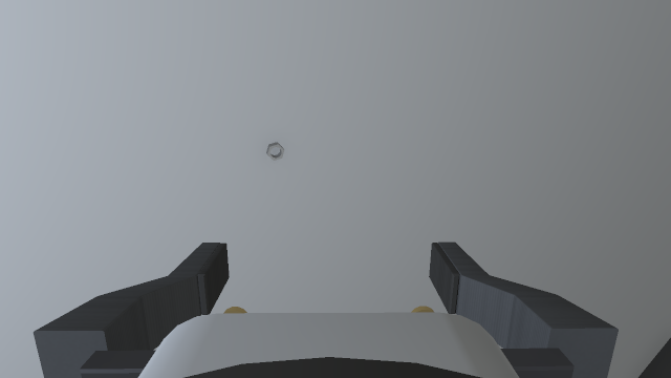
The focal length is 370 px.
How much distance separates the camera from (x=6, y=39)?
0.173 meters

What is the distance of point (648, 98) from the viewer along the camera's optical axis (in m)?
0.317

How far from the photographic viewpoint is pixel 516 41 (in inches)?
10.07

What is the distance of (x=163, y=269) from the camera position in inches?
9.65

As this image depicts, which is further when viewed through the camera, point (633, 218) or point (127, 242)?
point (633, 218)

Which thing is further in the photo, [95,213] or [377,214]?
[377,214]

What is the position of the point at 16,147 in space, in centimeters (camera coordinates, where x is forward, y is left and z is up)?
(19.2, 16.6, 2.2)

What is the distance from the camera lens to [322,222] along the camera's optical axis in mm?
268

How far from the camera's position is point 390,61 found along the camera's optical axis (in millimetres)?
234

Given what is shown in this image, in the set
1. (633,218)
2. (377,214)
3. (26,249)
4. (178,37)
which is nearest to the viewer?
(178,37)

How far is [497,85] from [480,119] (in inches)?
1.01

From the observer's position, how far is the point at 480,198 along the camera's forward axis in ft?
1.004

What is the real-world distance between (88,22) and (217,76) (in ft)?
0.207

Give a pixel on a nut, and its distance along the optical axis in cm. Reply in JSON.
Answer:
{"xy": [279, 154], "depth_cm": 23.4}

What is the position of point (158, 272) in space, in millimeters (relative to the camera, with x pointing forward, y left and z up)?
(245, 118, -55)

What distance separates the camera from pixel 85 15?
0.585ft

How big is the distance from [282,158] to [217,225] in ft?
0.205

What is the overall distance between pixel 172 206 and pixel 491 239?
264 mm
